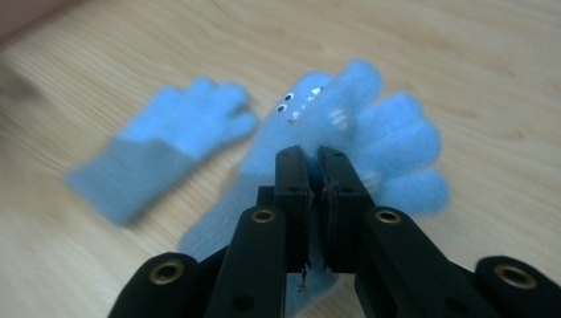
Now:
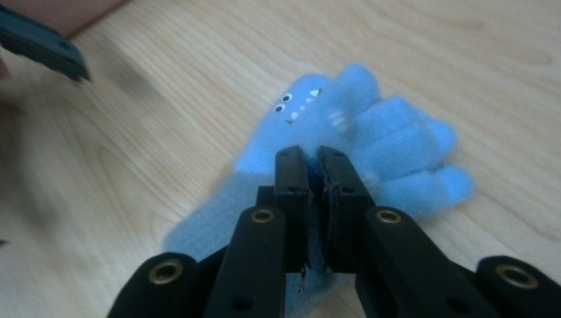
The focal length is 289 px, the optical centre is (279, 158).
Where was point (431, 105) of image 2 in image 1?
[245, 81]
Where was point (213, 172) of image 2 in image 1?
[90, 141]
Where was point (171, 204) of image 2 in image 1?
[56, 166]
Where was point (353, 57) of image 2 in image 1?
[197, 57]
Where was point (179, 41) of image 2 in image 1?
[69, 57]
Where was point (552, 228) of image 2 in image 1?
hidden
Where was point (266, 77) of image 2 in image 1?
[134, 75]
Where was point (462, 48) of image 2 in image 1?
[269, 45]
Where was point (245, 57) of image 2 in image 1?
[120, 64]
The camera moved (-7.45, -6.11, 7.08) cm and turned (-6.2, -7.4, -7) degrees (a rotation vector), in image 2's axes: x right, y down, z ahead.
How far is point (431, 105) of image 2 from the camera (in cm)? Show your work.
In image 1: (245, 81)
Lens distortion: small
Without the rotation = (245, 81) rotated by (6.2, 7.4, 7) degrees = (294, 45)
Shift in x = 294 - 431 = -137 px
Pixels from centre = 294 - 279 = 15 px
Depth = (focal length * move right - pixels from centre * move ahead) / shift = (289 * (-7.45) - 15 * 7.08) / (-137) = (-2153.05 - 106.2) / (-137) = -2259.25 / (-137) = 16.5 cm
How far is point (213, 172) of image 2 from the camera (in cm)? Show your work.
In image 1: (90, 141)
Lens distortion: small
Without the rotation = (90, 141) rotated by (6.2, 7.4, 7) degrees = (142, 92)
Shift in y = 92 - 172 = -80 px
Pixels from centre = 92 - 158 = -66 px
Depth = (focal length * move down - pixels from centre * move ahead) / shift = (289 * (-6.11) - (-66) * 7.08) / (-80) = (-1765.79 - (-467.28)) / (-80) = -1298.51 / (-80) = 16.2 cm
